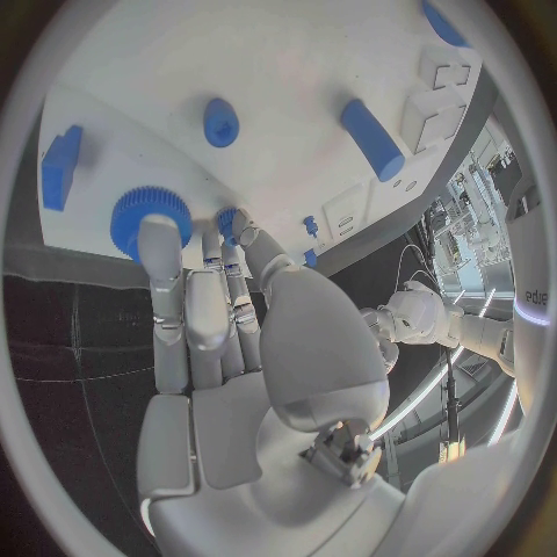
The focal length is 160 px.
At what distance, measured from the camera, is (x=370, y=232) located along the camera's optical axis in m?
0.330

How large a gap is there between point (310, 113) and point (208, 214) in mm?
93

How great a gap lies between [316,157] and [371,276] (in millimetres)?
757

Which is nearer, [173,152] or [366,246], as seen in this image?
[173,152]

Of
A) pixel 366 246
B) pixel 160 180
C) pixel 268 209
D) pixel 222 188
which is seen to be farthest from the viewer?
pixel 366 246

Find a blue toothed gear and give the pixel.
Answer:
(129, 219)

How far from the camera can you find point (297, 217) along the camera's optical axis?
0.172m

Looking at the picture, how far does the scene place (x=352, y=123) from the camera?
0.060 m

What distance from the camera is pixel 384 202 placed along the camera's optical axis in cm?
19.8

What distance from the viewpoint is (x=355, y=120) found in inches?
2.29

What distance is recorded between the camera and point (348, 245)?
364 mm

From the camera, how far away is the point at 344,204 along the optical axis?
16.6cm

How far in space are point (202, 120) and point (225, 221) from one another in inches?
2.79

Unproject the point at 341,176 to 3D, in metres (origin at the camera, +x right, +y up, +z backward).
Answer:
(0.067, 0.080, -0.131)

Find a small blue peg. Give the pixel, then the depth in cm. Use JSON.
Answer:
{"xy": [229, 222], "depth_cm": 11.7}

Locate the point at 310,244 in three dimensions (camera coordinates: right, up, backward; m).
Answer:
(0.064, 0.047, -0.261)

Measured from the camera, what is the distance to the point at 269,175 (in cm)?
9.6

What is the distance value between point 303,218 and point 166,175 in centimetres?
14.5

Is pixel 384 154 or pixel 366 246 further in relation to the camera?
pixel 366 246
